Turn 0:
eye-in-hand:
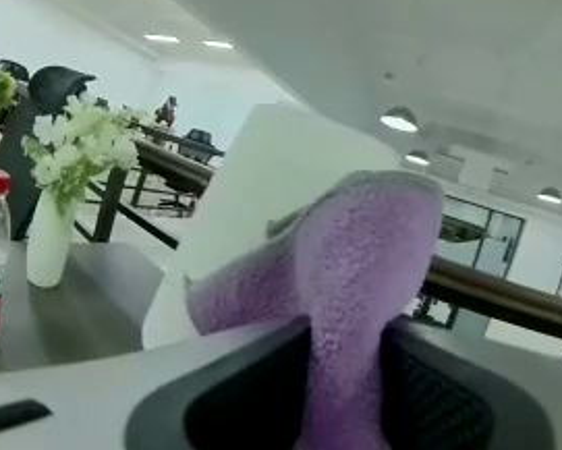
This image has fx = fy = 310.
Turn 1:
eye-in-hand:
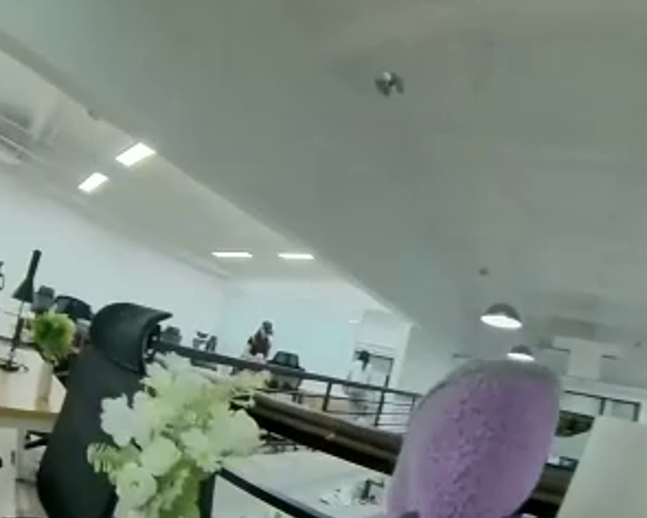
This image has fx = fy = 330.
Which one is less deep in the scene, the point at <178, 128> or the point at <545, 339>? Should be the point at <178, 128>.
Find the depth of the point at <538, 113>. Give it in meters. Close to 2.41 m.
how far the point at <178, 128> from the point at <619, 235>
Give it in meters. Around 4.35 m.
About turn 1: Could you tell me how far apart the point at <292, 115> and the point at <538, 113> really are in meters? Somewhere around 2.04 m.
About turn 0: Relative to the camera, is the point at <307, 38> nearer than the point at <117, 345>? nope
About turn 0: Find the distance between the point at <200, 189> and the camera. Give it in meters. The depth is 0.85 m.
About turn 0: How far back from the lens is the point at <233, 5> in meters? Approximately 2.79 m.
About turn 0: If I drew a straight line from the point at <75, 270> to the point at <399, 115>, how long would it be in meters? roughly 3.93 m
